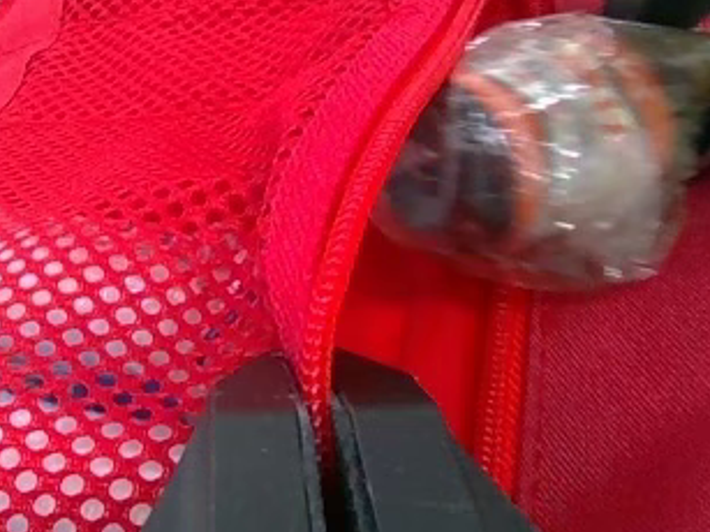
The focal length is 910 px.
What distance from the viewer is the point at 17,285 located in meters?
0.125

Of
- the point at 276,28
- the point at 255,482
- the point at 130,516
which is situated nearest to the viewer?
the point at 255,482

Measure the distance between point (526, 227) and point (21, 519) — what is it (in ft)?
0.248

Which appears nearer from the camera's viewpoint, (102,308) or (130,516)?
(130,516)

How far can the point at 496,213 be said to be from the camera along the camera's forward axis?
12.9 centimetres

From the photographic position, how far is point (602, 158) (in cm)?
13.1

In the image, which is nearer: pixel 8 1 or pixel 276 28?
pixel 276 28

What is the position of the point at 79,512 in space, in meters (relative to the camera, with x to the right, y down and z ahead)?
(-0.031, 0.028, 0.101)

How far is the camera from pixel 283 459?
69mm

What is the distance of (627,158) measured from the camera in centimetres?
13.3

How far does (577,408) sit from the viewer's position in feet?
0.415

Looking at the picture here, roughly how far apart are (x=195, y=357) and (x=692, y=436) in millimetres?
64

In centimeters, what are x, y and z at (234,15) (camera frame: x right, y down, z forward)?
(-2.4, -5.1, 18.5)

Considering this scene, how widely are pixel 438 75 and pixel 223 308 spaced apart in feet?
0.137

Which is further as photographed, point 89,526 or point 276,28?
point 276,28

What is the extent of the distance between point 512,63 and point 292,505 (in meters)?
0.088

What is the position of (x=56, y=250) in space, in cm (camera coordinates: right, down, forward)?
(-4.3, -0.2, 12.8)

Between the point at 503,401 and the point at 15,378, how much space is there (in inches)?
2.58

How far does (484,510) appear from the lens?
6.9 centimetres

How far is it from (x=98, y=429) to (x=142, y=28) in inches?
4.19

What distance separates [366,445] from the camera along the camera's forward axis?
7.1 centimetres

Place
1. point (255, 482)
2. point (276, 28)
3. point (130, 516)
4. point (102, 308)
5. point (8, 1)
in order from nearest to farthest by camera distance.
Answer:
point (255, 482) < point (130, 516) < point (102, 308) < point (276, 28) < point (8, 1)

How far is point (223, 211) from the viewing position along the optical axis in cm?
12.9
